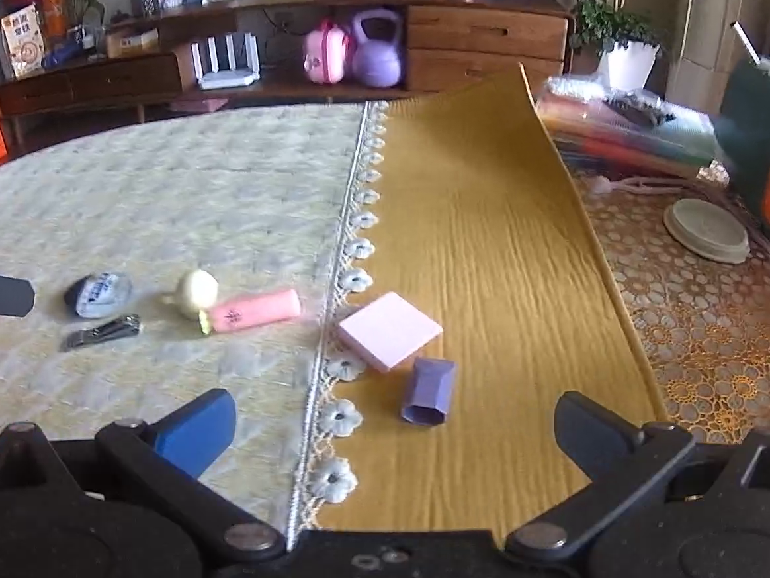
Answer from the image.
(1) Where is the pink square block at pixel (389, 330) relative to the black cap at pixel (98, 293) in the image, left or right?
a: right b: left
Solution: a: right
(2) Given the purple hexagonal box at pixel (429, 392), is the round lid left or right of it in the image?
a: right b: left
Solution: a: right
(3) Does the purple hexagonal box at pixel (429, 392) exceed the width that fits between gripper fingers opened to 0.9 cm?
a: No b: Yes
Solution: b: Yes
